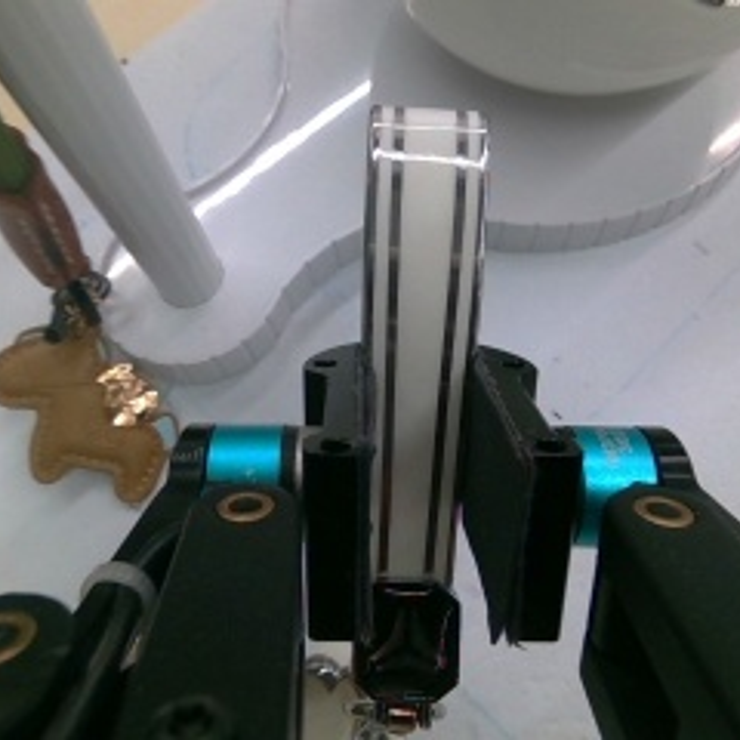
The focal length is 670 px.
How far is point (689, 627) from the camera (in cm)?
5.5
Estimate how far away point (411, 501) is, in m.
0.104
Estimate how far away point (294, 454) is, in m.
0.084
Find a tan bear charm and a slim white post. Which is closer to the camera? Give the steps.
Tan bear charm: at (87, 393), depth ≈ 18.9 cm
Slim white post: at (38, 38), depth ≈ 10.9 cm
Comparison: 10.9 < 18.9
Closer to the camera: slim white post
